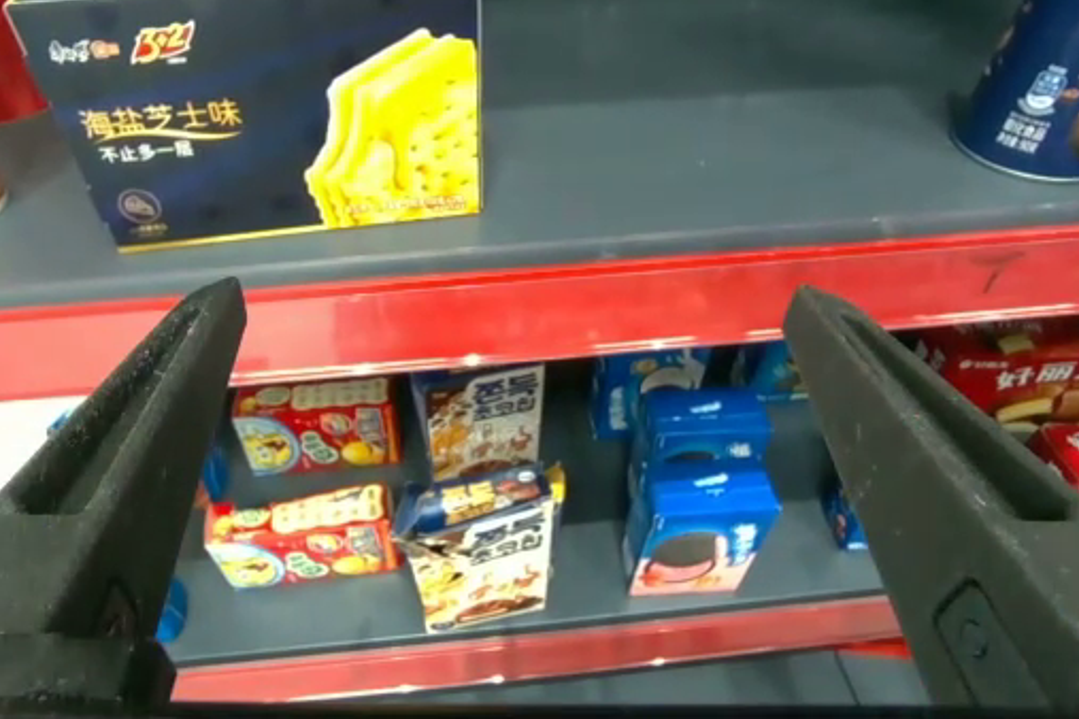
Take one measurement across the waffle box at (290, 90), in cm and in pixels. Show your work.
True size ≈ 15.7 cm
Edges: (53, 113), (477, 72)
Apparent size = sqrt((477 - 53)^2 + (113 - 72)^2) = 426 px
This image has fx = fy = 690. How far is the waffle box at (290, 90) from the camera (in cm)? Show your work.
Depth = focal length * true size / apparent size = 690 * 15.7 / 426 = 25.4 cm
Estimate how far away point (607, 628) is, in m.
0.593
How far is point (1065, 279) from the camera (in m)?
0.310
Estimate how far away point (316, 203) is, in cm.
29.1
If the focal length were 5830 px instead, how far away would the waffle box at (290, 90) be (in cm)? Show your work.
Depth = focal length * true size / apparent size = 5830 * 15.7 / 426 = 214.9 cm
